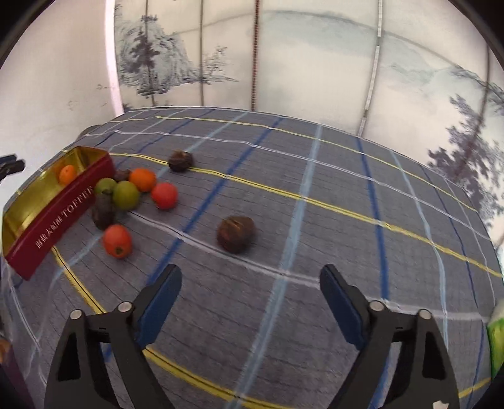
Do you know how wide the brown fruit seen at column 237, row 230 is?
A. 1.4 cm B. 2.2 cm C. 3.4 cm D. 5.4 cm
C
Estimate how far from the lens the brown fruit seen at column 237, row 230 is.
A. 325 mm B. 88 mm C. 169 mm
C
